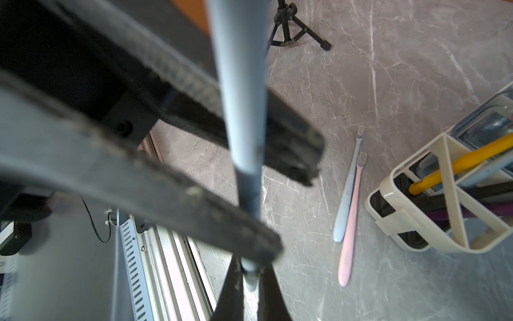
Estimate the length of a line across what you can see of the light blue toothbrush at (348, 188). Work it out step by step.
Physical size ~ 18.4 cm
Opposite edges: (336, 242), (364, 126)
Size in the image = sqrt((364 - 336)**2 + (242 - 126)**2) = 119 px
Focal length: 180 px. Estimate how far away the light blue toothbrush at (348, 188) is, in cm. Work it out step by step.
Distance from the camera = focal length * physical size / size in the image = 180 * 18.4 / 119 = 27.8 cm
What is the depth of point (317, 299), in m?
0.247
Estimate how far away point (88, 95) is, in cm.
6.5
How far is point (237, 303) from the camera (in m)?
0.062
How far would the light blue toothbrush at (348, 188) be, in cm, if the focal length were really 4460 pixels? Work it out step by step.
Distance from the camera = focal length * physical size / size in the image = 4460 * 18.4 / 119 = 689.6 cm
